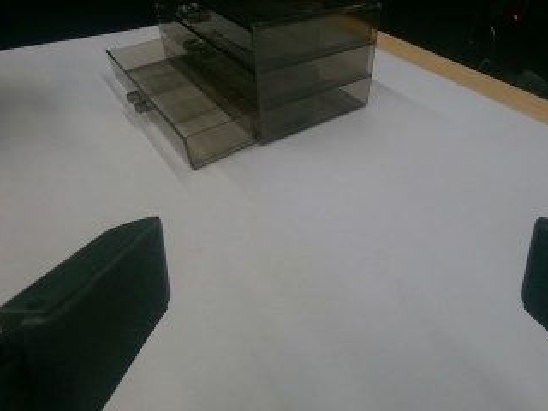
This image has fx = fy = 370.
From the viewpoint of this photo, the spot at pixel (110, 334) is 71 mm away.
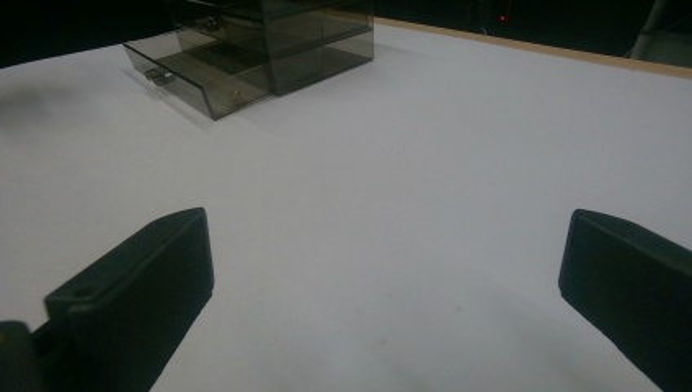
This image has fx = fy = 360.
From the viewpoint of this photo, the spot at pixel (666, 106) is 276 mm away.
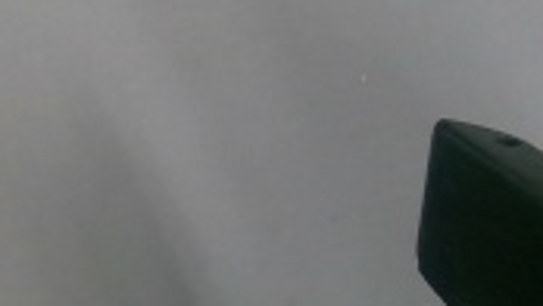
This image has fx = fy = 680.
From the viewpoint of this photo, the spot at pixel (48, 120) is 158 mm away.
